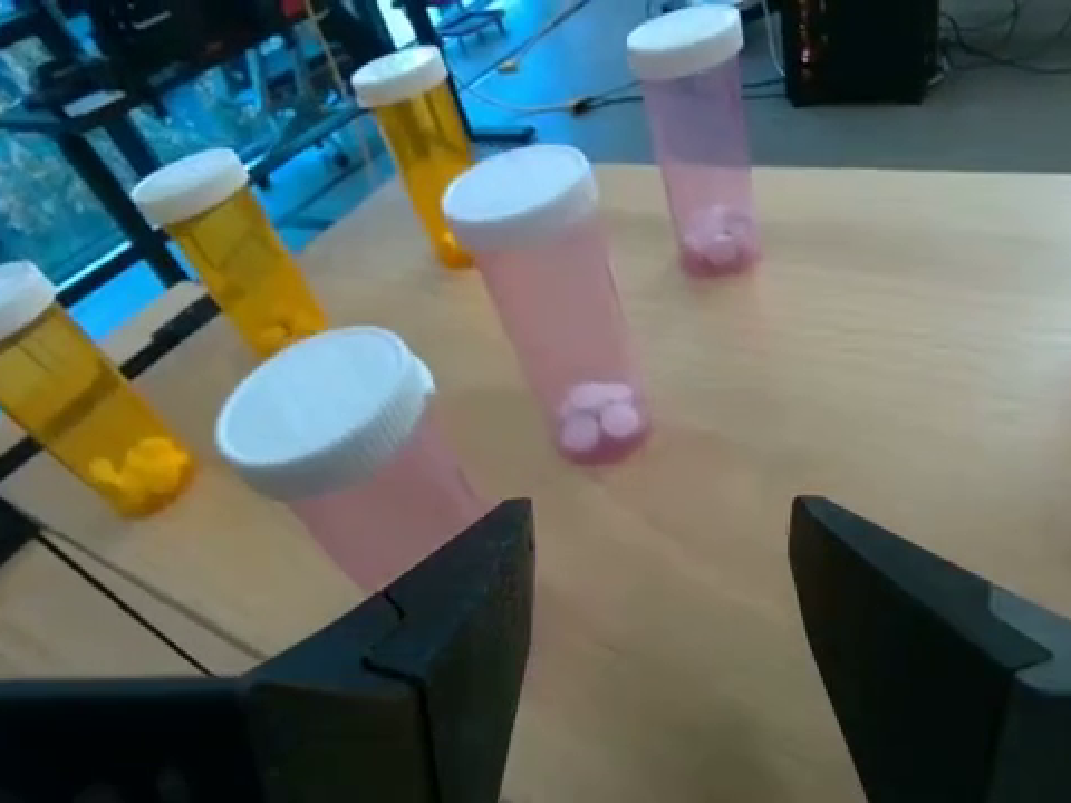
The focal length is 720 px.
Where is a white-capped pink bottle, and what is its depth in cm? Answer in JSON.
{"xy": [683, 45], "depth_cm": 15.6}
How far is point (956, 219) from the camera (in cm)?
18.9
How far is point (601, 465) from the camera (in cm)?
15.5
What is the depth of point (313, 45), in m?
2.843
